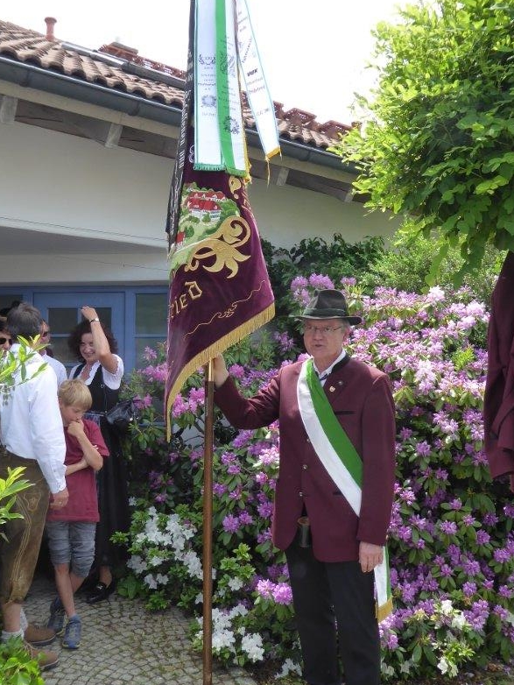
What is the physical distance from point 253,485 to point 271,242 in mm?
2712

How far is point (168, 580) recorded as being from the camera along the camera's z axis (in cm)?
461

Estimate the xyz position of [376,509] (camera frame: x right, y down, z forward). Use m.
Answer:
(0.53, 0.74, 3.00)

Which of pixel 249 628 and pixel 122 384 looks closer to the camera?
pixel 249 628

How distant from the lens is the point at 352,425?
10.4 feet

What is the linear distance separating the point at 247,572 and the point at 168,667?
2.28ft

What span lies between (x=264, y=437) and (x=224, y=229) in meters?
1.71

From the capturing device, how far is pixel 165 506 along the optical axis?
5.07 meters

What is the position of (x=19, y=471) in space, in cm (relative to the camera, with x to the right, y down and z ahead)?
(-99, 54, 281)

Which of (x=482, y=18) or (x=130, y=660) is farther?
(x=130, y=660)

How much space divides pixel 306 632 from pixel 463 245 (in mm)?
1969

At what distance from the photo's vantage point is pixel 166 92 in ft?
17.9

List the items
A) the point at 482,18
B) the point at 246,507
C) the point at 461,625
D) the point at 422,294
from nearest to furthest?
the point at 482,18 < the point at 461,625 < the point at 246,507 < the point at 422,294

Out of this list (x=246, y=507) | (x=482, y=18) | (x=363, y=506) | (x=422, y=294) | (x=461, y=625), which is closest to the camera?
(x=482, y=18)

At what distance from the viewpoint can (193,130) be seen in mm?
3327

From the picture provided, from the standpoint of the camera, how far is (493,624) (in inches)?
158

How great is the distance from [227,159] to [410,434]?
7.10 feet

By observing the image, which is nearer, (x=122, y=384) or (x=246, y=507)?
(x=246, y=507)

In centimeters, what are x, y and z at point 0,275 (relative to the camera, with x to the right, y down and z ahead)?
(-237, -62, 620)

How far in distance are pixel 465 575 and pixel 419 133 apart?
2730mm

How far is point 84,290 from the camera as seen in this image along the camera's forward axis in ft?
20.4

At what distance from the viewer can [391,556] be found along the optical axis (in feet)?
13.8

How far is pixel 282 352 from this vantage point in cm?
569
